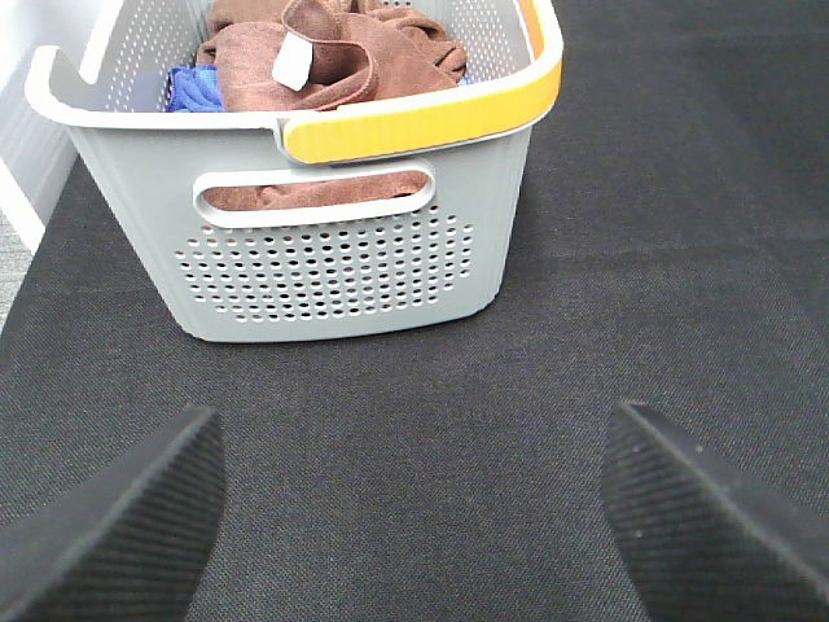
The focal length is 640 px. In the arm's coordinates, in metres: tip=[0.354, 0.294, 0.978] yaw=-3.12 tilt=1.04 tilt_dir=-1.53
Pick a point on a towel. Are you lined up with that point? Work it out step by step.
Towel: pixel (374, 64)
Where the gripper would land if it went straight down: below the picture
Error right in the picture ≈ -0.025 m
Error up in the picture ≈ 0.331 m
Picture right, in the arm's axes = (cos(yaw), sin(yaw)) = (cos(-3.12), sin(-3.12)) = (-1.000, -0.022)
Picture up, in the arm's axes = (-sin(yaw), cos(yaw)) = (0.022, -1.000)
Move = error right × picture right + error up × picture up = -0.025 × (-1.000, -0.022) + 0.331 × (0.022, -1.000) = (0.032, -0.330) m
Goal = tip + move = (0.354, 0.294) + (0.032, -0.330) = (0.386, -0.036) m
Length of the move = √(0.032² + (-0.330)²) = 0.332 m
Lined up (within 0.02 m)? 0.332 ≥ 0.02, so no
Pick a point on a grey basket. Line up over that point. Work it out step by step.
Grey basket: pixel (324, 272)
Where the gripper would land if it went straight down: below the picture
Error right in the picture ≈ -0.051 m
Error up in the picture ≈ 0.185 m
Picture right, in the arm's axes = (cos(yaw), sin(yaw)) = (cos(-3.12), sin(-3.12)) = (-1.000, -0.022)
Picture up, in the arm's axes = (-sin(yaw), cos(yaw)) = (0.022, -1.000)
Move = error right × picture right + error up × picture up = -0.051 × (-1.000, -0.022) + 0.185 × (0.022, -1.000) = (0.055, -0.184) m
Goal = tip + move = (0.354, 0.294) + (0.055, -0.184) = (0.409, 0.110) m
Length of the move = √(0.055² + (-0.184)²) = 0.192 m
Already lined up (within 0.02 m)? 0.192 ≥ 0.02, so no
